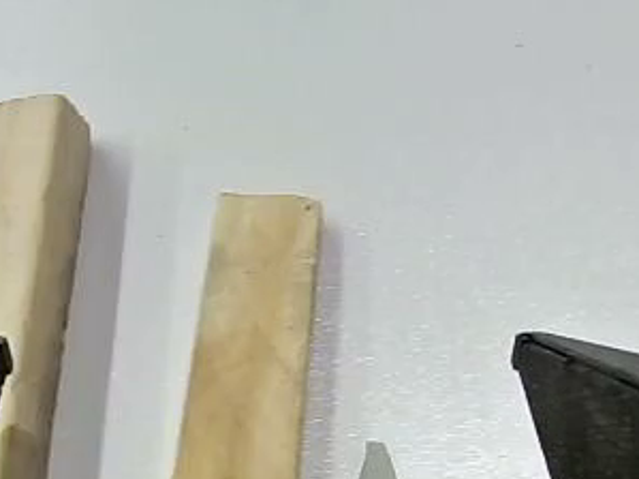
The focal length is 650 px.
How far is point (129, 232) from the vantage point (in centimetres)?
16.6

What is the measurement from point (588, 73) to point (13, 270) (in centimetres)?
15.8

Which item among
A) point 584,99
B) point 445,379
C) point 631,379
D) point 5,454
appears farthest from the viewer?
point 584,99

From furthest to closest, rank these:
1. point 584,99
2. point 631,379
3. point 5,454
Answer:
1. point 584,99
2. point 5,454
3. point 631,379

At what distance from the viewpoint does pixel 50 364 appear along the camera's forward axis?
0.465 feet

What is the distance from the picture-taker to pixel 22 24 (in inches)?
7.77

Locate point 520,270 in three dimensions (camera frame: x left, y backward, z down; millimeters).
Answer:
(-48, -163, 8)

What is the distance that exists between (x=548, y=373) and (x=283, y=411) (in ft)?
0.171

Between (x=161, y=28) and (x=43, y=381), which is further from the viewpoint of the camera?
(x=161, y=28)

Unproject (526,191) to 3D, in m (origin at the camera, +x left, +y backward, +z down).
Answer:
(-0.052, -0.174, -0.011)

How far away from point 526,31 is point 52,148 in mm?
134

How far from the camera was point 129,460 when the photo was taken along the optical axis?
0.138 metres

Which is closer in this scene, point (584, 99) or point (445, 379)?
point (445, 379)

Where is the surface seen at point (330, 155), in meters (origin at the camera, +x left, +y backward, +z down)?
(-0.002, -0.178, -0.022)

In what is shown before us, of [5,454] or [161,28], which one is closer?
[5,454]

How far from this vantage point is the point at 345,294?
0.159 meters

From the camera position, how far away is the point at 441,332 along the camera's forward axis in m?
0.155

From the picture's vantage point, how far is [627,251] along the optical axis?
0.167 m

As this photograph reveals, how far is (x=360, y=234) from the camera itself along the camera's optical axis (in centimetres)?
16.7

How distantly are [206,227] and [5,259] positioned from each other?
0.164ft

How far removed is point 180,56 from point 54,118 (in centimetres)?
5.0

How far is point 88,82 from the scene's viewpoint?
7.40 inches
